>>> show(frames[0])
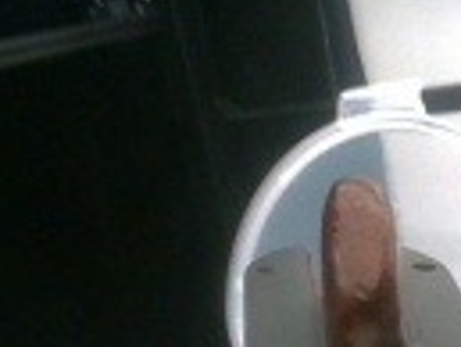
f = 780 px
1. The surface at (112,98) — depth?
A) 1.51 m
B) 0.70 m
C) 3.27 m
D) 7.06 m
A) 1.51 m
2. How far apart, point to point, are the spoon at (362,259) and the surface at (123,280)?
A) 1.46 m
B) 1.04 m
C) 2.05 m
A) 1.46 m
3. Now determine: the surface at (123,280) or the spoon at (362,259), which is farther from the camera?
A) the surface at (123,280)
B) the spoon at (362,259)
A) the surface at (123,280)
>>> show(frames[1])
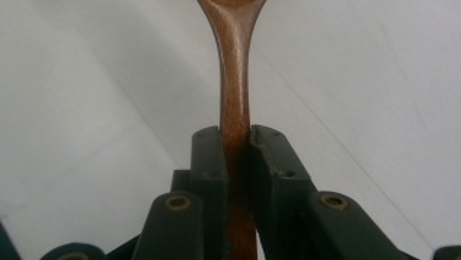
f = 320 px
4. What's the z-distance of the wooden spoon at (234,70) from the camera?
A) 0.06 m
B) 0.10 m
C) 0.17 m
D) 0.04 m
B) 0.10 m
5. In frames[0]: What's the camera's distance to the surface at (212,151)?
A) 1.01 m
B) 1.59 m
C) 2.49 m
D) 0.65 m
B) 1.59 m
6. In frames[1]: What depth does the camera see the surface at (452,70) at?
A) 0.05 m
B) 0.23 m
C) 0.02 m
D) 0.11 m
B) 0.23 m
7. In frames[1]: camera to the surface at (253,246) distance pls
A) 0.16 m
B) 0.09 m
B) 0.09 m
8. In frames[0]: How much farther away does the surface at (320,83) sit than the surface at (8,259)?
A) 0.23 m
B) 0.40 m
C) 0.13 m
A) 0.23 m
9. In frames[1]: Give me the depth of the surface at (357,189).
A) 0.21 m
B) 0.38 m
A) 0.21 m
